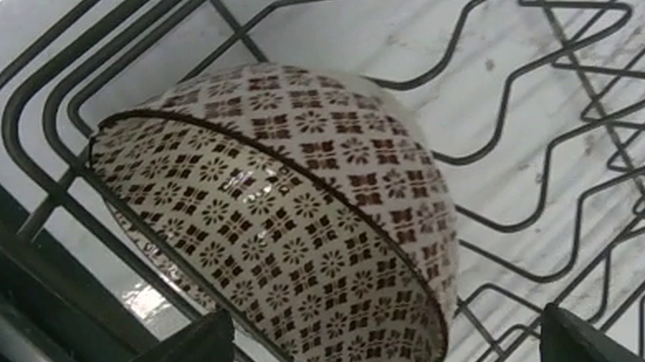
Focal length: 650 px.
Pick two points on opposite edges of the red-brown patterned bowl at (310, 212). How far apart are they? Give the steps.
True size ≈ 9.2 cm
Opposite edges: (188, 82), (447, 329)
Size in pixels = √((447 − 188)² + (329 − 82)²) = 358 px
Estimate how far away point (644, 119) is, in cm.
34.4
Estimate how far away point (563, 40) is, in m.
0.306
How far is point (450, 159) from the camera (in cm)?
29.6
